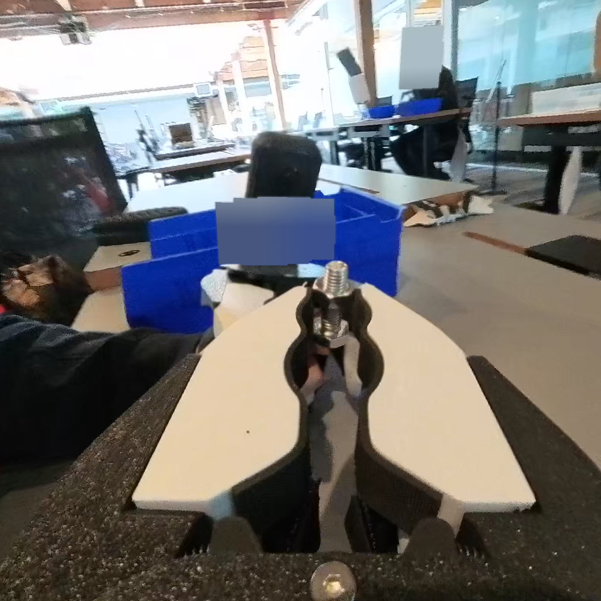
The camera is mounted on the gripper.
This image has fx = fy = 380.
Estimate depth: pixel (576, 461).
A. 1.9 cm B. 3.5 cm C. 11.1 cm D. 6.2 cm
D
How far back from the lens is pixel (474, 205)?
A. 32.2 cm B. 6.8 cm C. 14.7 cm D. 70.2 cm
D
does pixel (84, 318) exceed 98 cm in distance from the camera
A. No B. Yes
A
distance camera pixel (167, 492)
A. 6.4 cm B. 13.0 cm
A
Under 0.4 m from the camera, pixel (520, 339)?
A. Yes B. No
A
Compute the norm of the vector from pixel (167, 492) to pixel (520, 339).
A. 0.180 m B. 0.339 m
B
